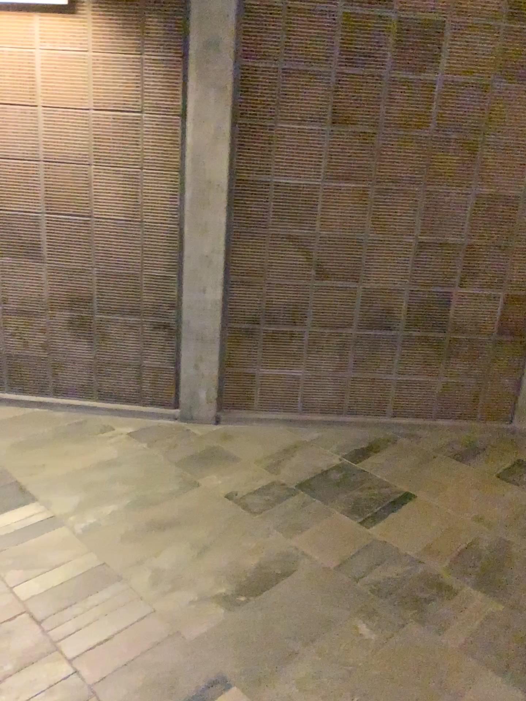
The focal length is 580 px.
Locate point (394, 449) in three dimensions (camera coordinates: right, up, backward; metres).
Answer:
(0.70, -0.56, -3.08)

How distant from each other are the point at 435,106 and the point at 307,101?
622mm

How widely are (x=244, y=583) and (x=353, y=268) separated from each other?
167 centimetres

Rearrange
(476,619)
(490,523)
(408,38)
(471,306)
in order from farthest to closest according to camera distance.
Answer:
(471,306), (408,38), (490,523), (476,619)

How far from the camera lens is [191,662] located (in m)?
1.68

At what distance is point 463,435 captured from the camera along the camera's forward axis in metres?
3.27

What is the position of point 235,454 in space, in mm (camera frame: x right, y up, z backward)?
(-131, -557, -2906)

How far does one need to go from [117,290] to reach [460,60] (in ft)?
6.61

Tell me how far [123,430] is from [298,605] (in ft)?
4.85

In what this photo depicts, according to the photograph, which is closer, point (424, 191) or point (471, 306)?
point (424, 191)

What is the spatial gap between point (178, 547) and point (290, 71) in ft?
7.07

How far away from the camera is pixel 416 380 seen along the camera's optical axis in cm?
323

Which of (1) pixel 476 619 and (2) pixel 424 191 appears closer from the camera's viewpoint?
(1) pixel 476 619

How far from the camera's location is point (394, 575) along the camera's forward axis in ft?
6.94

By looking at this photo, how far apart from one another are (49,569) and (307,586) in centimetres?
89

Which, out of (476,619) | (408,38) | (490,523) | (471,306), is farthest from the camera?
(471,306)

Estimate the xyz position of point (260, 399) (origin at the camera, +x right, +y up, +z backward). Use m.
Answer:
(-0.01, -0.32, -3.22)

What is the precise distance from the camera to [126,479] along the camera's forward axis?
2.61m

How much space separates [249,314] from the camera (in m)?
3.07

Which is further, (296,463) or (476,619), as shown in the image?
(296,463)

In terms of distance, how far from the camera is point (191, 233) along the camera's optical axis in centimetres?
291

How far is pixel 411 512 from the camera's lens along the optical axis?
252 cm

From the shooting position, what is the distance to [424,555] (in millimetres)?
2238
